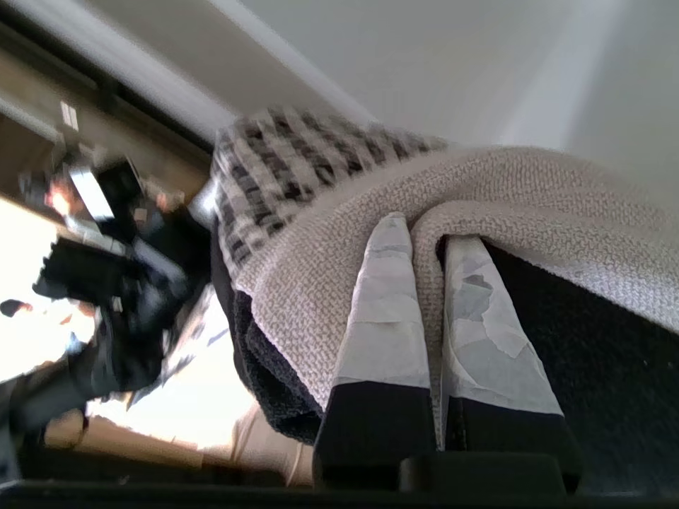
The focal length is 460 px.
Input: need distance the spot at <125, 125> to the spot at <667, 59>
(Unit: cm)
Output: 66.5
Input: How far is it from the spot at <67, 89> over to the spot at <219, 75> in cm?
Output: 22.3
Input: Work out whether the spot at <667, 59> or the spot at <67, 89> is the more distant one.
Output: spot at <67, 89>
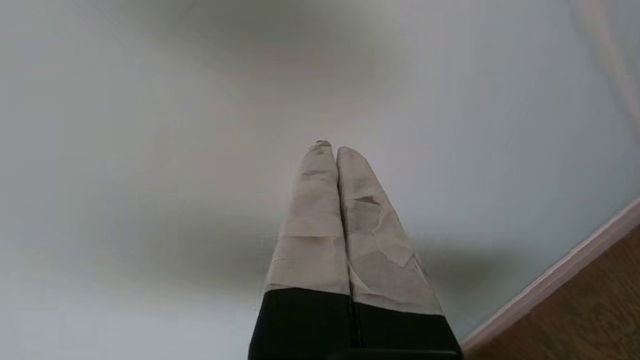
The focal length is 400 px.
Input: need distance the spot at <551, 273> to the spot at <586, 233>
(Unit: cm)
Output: 10.9
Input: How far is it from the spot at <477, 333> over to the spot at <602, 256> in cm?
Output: 28.5
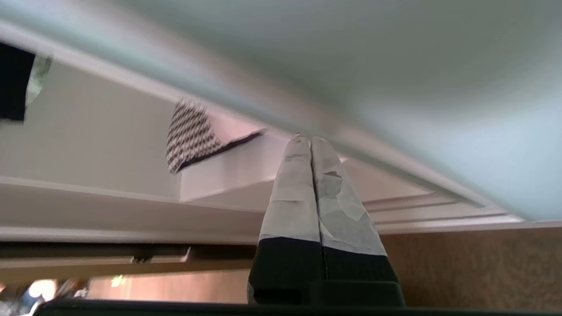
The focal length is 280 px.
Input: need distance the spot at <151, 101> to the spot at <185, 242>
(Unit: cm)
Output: 50.3
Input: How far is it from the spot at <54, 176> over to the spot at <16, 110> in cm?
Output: 26.6
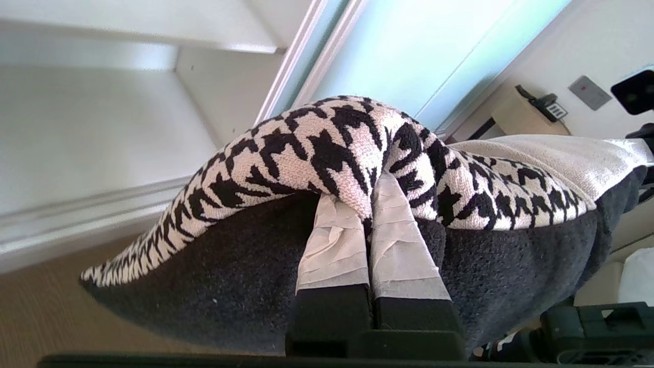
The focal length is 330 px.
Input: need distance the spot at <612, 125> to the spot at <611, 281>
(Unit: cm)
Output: 82.8
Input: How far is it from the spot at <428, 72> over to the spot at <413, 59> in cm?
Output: 19.4
